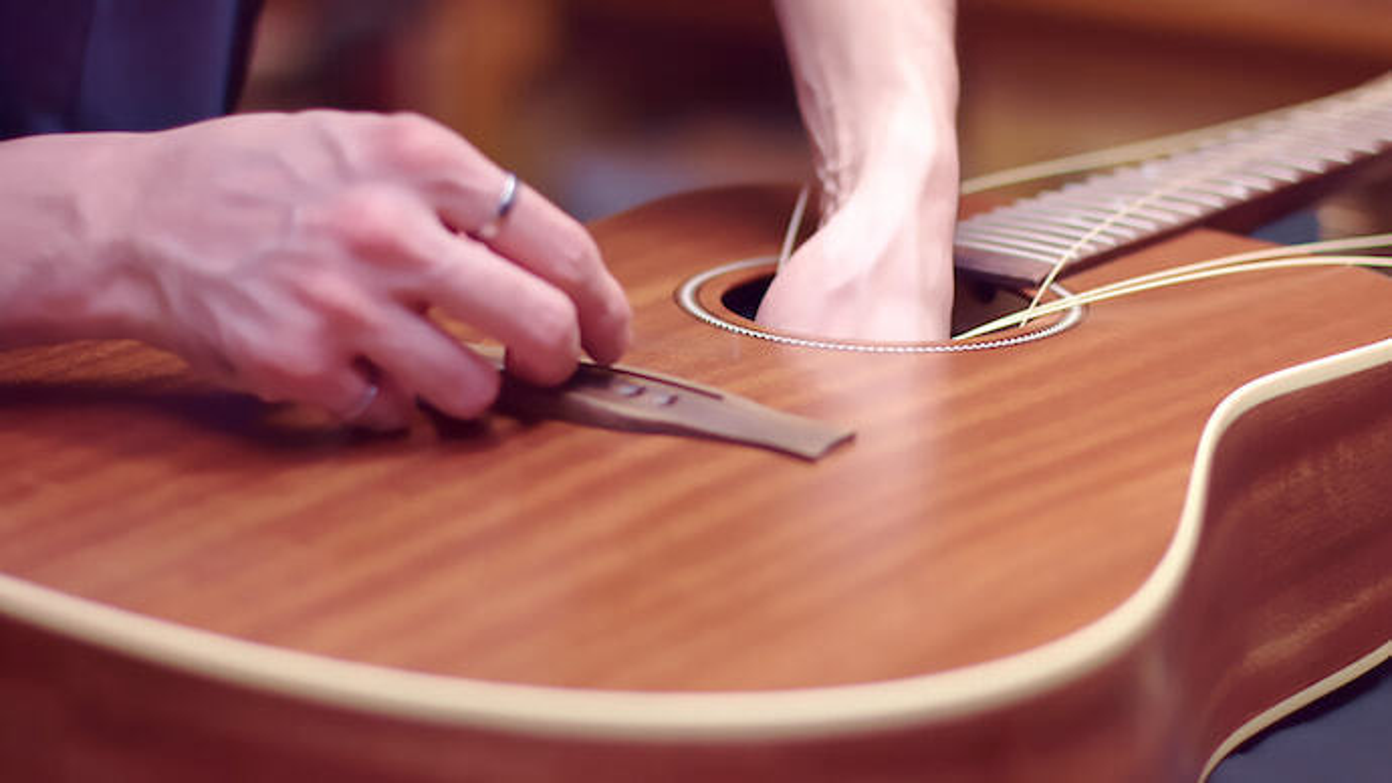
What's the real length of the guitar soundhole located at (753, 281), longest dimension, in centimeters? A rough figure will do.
12 centimeters.
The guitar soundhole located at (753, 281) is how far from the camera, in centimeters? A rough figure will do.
65 centimeters.
